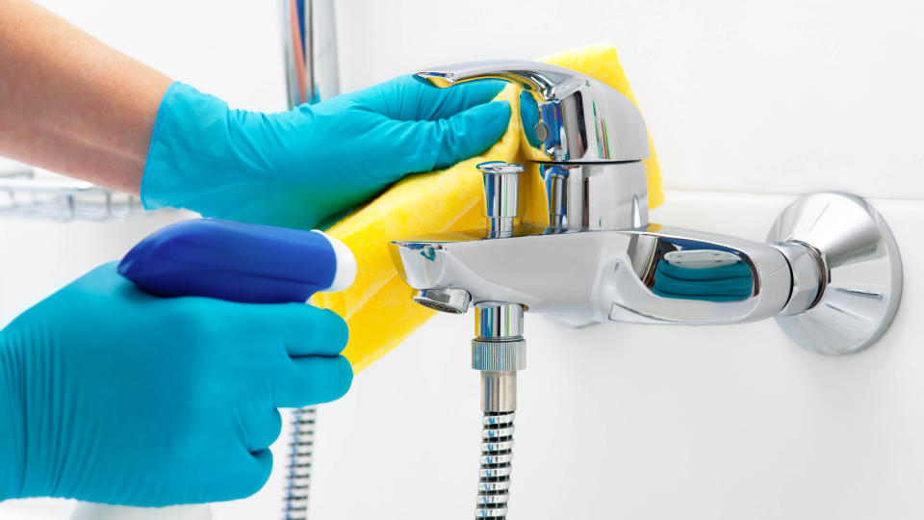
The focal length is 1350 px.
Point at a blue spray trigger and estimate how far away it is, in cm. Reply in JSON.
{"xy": [238, 263], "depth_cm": 54.8}
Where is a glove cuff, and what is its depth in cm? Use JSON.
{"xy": [192, 150], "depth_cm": 71.0}
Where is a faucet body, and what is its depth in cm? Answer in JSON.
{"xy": [638, 250], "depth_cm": 59.6}
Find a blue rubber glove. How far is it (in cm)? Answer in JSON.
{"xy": [312, 148], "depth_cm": 69.9}
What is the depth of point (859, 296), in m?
0.644
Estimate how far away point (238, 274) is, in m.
0.553
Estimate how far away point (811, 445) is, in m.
0.686
